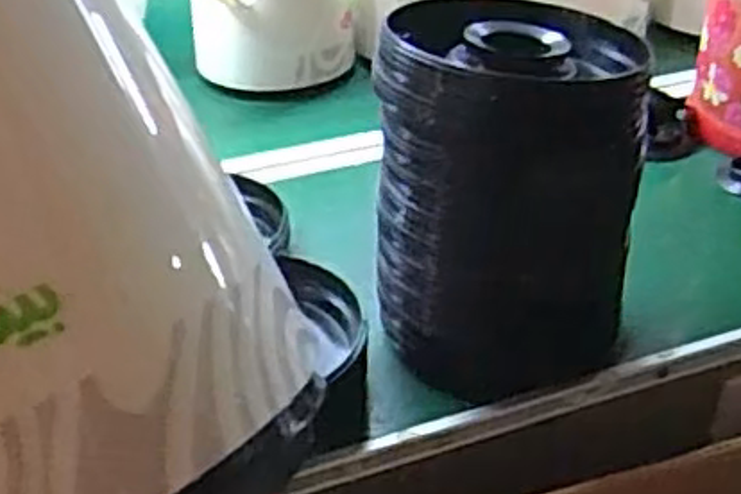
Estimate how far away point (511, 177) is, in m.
0.57
